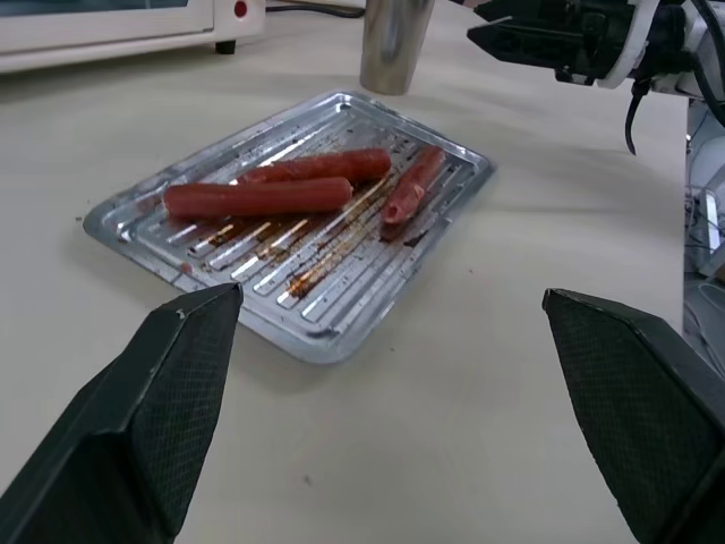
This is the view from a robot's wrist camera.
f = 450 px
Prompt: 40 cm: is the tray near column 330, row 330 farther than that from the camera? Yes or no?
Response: No

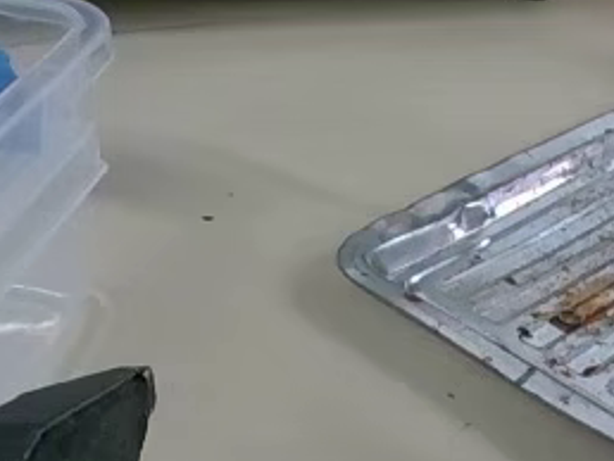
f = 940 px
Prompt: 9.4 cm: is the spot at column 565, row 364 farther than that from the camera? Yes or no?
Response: Yes

